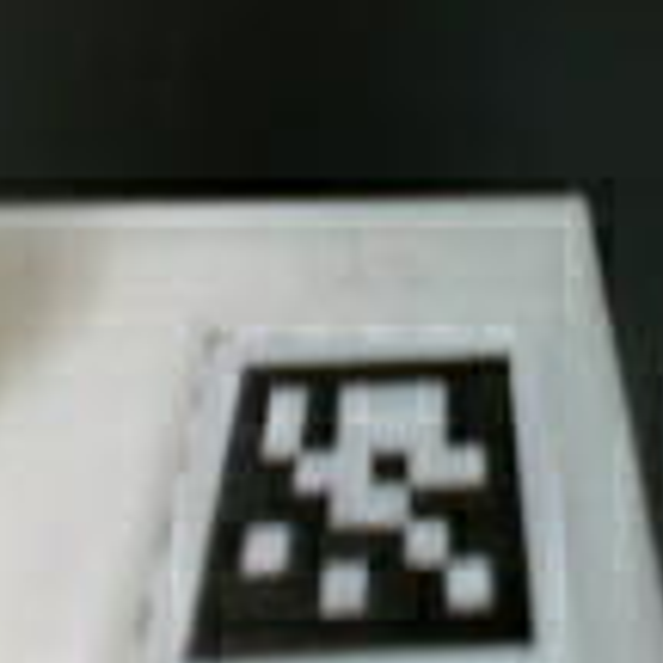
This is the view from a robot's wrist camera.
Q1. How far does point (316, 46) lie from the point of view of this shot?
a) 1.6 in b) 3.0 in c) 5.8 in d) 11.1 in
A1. c)

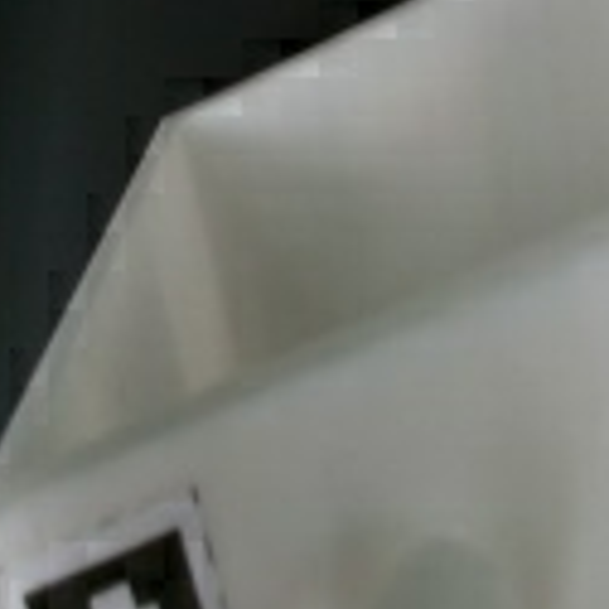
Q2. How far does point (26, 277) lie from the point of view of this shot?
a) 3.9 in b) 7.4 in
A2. b)

